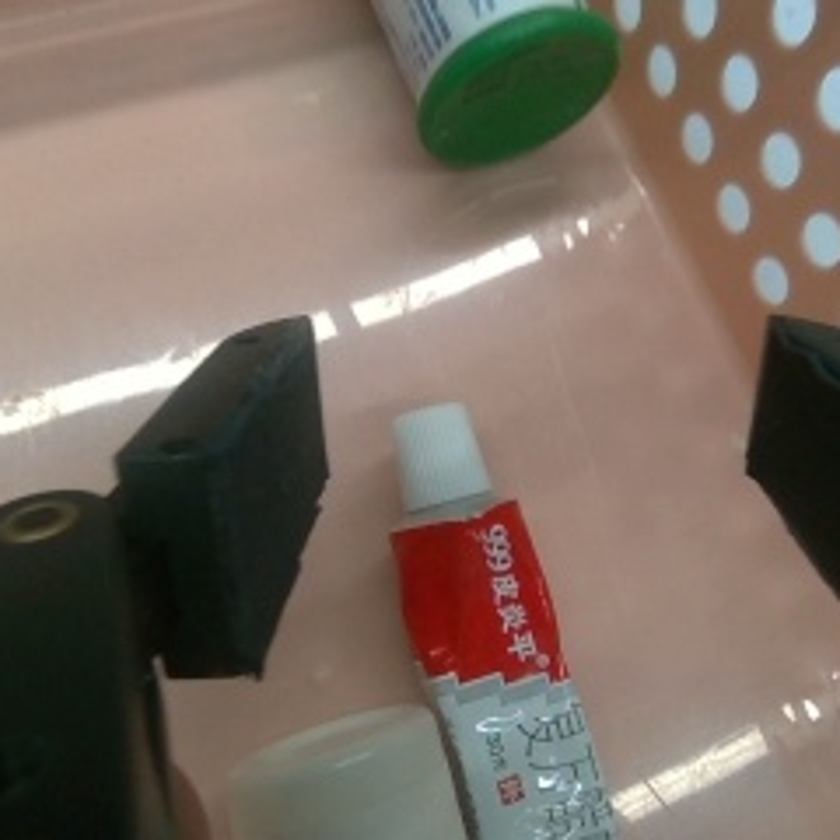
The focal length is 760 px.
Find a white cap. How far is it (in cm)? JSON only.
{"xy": [330, 789], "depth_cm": 9.7}
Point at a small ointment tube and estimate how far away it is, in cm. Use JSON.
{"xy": [495, 659], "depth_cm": 11.5}
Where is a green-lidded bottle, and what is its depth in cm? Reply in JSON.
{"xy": [502, 61], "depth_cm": 12.1}
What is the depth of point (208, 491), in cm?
7.3
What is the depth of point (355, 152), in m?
0.15
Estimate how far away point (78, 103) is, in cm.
14.1
